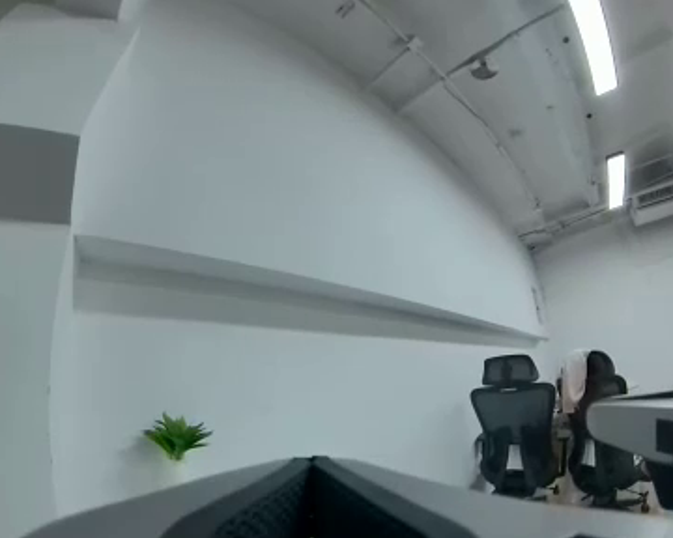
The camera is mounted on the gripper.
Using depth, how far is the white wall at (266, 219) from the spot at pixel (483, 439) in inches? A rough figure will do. around 79in
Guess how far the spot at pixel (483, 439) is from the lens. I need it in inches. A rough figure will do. around 66in
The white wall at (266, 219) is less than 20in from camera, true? no
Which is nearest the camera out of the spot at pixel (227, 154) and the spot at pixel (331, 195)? the spot at pixel (227, 154)
